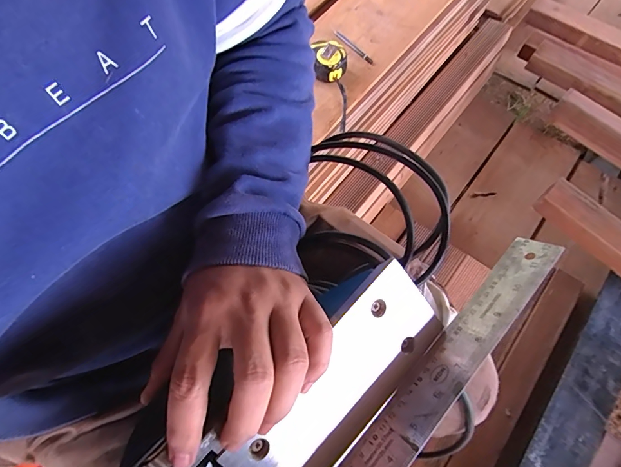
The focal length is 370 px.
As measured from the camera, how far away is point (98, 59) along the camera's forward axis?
0.624 feet

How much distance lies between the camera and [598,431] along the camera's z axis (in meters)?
0.673

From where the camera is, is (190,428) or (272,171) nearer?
(190,428)

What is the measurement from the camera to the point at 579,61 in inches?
36.23

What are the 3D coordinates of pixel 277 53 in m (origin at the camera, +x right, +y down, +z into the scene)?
(-0.028, -0.154, 0.317)

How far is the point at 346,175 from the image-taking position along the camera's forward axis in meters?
0.831

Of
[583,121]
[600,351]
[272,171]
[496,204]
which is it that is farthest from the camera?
[496,204]

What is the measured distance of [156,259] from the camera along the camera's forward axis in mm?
282

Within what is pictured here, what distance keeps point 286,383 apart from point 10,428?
0.275 m

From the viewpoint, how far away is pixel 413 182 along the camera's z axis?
3.013ft

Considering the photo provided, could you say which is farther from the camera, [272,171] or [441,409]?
[272,171]

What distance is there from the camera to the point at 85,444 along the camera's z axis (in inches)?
11.76

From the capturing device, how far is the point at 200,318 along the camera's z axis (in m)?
0.212

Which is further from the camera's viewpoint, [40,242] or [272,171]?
[272,171]

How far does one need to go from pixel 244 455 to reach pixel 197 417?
4.8cm

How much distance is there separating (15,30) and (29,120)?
0.135ft

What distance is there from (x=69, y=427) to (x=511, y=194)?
1000mm

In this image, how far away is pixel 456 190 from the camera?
984 mm

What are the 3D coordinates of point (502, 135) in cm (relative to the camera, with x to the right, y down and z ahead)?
(53.4, -27.4, 103.3)

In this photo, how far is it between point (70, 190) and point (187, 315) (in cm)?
9.6

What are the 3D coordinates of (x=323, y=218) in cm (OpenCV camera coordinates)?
(1.4, -1.6, 38.1)

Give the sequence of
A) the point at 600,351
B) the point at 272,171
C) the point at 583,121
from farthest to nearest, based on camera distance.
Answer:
the point at 583,121 → the point at 600,351 → the point at 272,171

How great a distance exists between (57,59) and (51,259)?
10.6 cm
